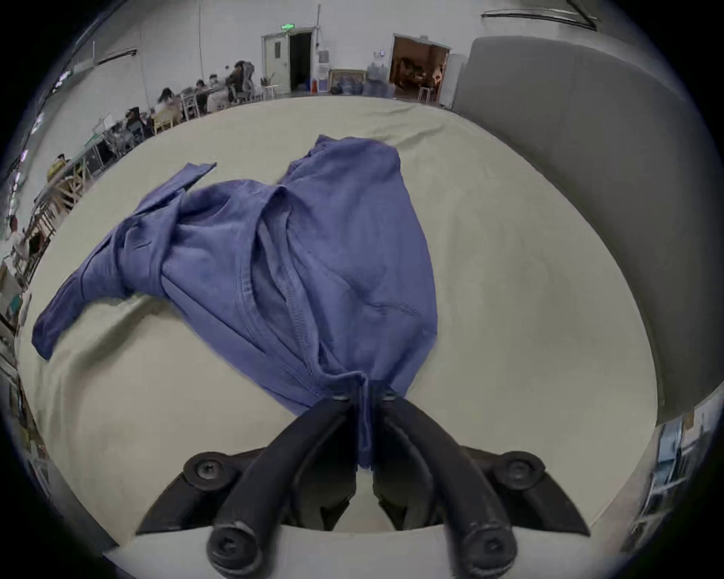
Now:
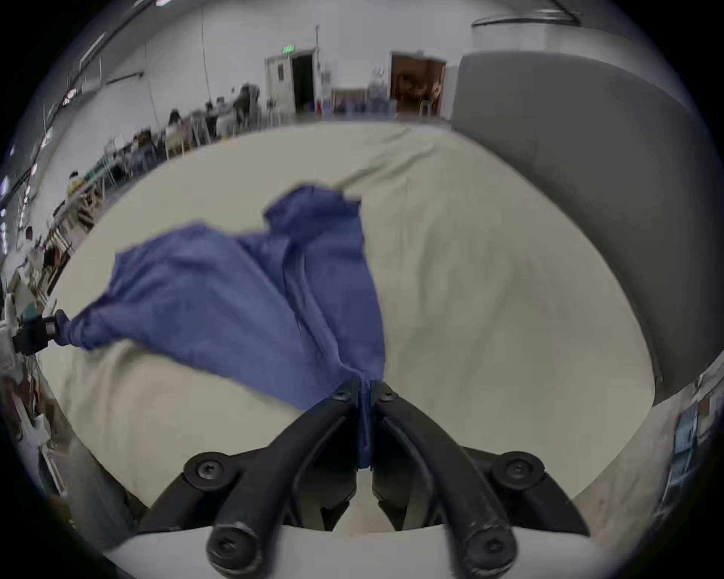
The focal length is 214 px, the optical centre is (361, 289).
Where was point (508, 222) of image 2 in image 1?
[533, 216]
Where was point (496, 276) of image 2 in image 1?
[533, 284]
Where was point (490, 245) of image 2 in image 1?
[521, 243]
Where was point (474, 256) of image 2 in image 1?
[507, 257]
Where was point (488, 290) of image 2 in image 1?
[527, 304]
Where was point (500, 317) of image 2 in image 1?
[540, 342]
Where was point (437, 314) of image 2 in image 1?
[472, 341]
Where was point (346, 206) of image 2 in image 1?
moved
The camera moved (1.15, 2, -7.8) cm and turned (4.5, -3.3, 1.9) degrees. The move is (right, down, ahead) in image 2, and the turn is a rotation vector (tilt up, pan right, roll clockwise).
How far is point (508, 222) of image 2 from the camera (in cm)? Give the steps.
Same point in image 1: (533, 216)
Lens distortion: too large to triangulate
Depth ≈ 33.1 cm
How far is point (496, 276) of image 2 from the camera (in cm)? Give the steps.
Same point in image 1: (533, 284)
Lens distortion: too large to triangulate
Depth ≈ 24.4 cm
